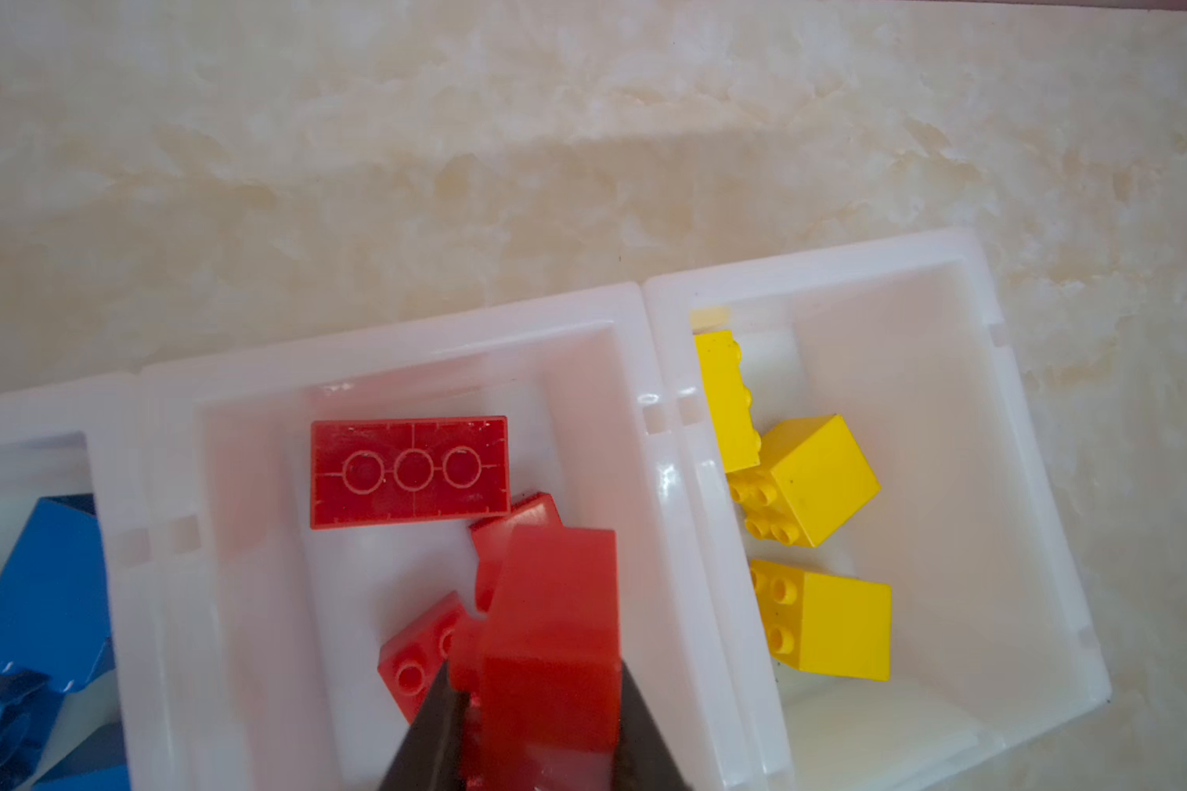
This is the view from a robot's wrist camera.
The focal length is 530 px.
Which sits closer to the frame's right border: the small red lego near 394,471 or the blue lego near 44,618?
the small red lego

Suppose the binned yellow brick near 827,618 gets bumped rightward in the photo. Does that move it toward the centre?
no

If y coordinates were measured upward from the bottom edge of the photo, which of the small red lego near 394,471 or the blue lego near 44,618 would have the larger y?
the small red lego

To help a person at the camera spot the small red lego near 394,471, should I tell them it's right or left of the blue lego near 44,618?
right

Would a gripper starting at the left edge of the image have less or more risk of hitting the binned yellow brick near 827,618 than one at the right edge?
less

